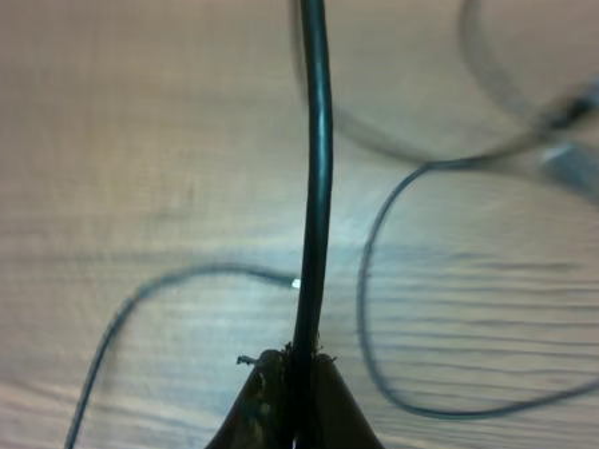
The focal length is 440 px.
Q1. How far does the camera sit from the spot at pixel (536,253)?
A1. approximately 28.3 centimetres

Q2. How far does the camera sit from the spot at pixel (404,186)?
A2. approximately 29.4 centimetres

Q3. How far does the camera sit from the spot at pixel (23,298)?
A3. approximately 29.1 centimetres

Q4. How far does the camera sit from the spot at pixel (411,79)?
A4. approximately 30.7 centimetres

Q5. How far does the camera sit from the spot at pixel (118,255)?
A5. approximately 29.3 centimetres

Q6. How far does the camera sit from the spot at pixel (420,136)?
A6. approximately 29.9 centimetres

